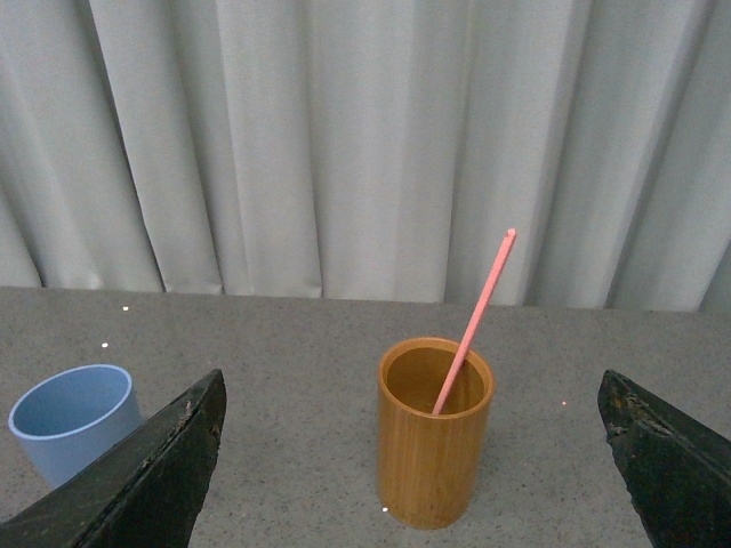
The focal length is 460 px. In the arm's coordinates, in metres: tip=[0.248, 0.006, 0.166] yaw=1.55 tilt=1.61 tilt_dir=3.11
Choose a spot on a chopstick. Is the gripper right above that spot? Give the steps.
Chopstick: pixel (474, 319)
Where the gripper would land: below the picture
Gap right in the picture ≈ 0.068 m
Gap up in the picture ≈ 0.199 m
Picture right, in the arm's axes = (cos(yaw), sin(yaw)) = (cos(1.55), sin(1.55)) = (0.021, 1.000)
Picture up, in the arm's axes = (-sin(yaw), cos(yaw)) = (-1.000, 0.021)
Move = gap right × picture right + gap up × picture up = 0.068 × (0.021, 1.000) + 0.199 × (-1.000, 0.021) = (-0.198, 0.072) m
New position = tip + move = (0.248, 0.006) + (-0.198, 0.072) = (0.050, 0.078) m
Distance to move = √((-0.198)² + 0.072²) = 0.211 m
Lined up (within 0.02 m)? 0.211 ≥ 0.02, so no
